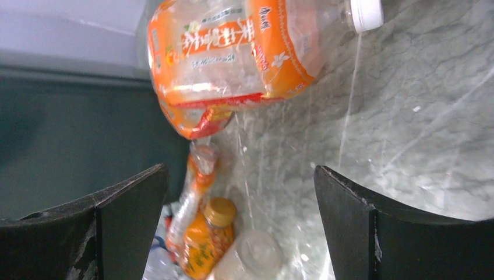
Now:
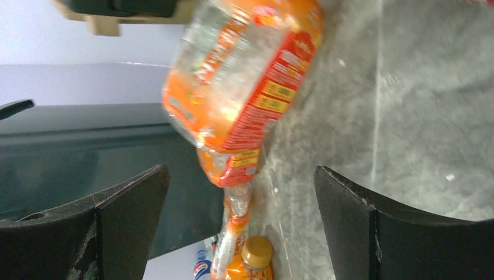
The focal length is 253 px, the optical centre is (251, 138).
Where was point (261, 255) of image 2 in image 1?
[225, 214]
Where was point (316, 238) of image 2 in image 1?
[284, 189]
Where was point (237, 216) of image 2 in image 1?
[203, 174]
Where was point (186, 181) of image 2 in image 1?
[147, 142]
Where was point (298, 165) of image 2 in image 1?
[271, 120]
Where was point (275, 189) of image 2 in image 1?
[244, 148]
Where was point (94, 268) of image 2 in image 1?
on the gripper
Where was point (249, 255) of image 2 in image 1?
[212, 213]
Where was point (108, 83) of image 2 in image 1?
[53, 39]
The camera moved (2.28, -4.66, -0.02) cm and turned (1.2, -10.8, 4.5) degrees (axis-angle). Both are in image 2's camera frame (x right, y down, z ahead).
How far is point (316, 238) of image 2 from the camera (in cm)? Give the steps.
In image 1: (284, 189)
Lens distortion: small
With the camera's turn undone = (284, 189) rotated by (-1.2, 10.8, -4.5) degrees = (339, 192)
Shift in y = 192 - 238 = -46 px
Pixels from centre = 192 - 138 = 54 px
Depth = (focal length * move down - pixels from centre * move ahead) / shift = (253 * (-4.66) - 54 * (-0.02)) / (-46) = (-1178.98 - (-1.08)) / (-46) = -1177.9 / (-46) = 25.6 cm
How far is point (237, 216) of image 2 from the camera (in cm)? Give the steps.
In image 1: (203, 174)
Lens distortion: small
With the camera's turn undone = (203, 174) rotated by (-1.2, 10.8, -4.5) degrees = (254, 181)
Shift in y = 181 - 216 = -35 px
Pixels from centre = 181 - 138 = 43 px
Depth = (focal length * move down - pixels from centre * move ahead) / shift = (253 * (-4.66) - 43 * (-0.02)) / (-35) = (-1178.98 - (-0.86)) / (-35) = -1178.12 / (-35) = 33.7 cm
